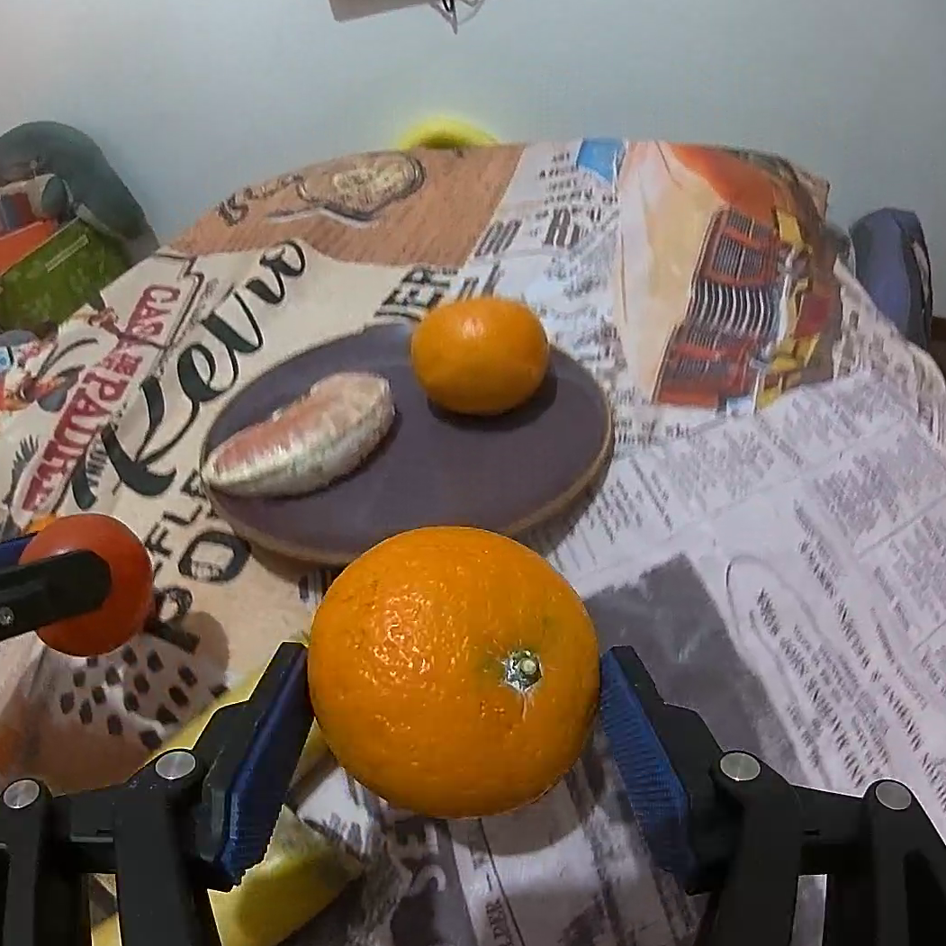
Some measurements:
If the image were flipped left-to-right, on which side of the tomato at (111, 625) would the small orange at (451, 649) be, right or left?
left
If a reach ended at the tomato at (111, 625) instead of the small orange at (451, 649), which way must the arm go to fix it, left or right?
right
